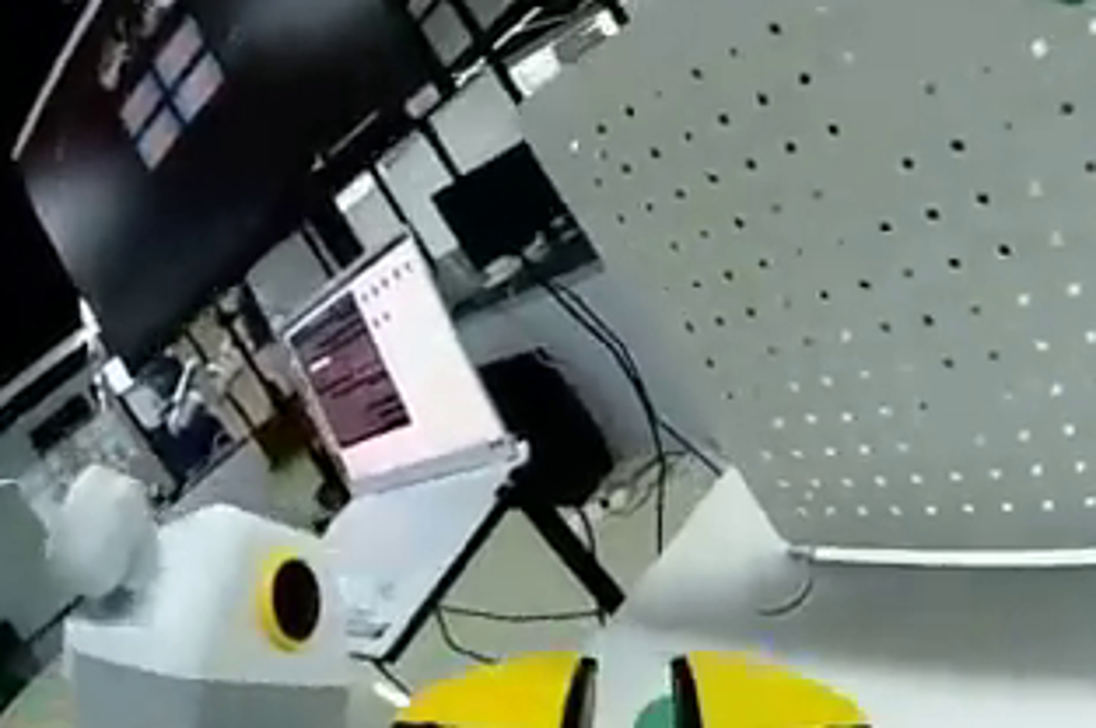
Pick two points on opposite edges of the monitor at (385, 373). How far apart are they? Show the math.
True span ≈ 23.5 cm
Endpoints: (342, 278), (431, 472)
Span in pixels = √((431 − 342)² + (472 − 278)²) = 213 px
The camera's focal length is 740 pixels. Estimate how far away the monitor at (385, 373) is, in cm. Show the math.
Distance from the camera = focal length × true span ÷ span in pixels = 740 × 23.5 ÷ 213 = 81.6 cm
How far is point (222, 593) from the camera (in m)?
0.15
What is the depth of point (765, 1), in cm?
30.0
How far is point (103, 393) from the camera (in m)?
4.53
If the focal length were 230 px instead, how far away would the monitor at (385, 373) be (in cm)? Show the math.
Distance from the camera = focal length × true span ÷ span in pixels = 230 × 23.5 ÷ 213 = 25.4 cm
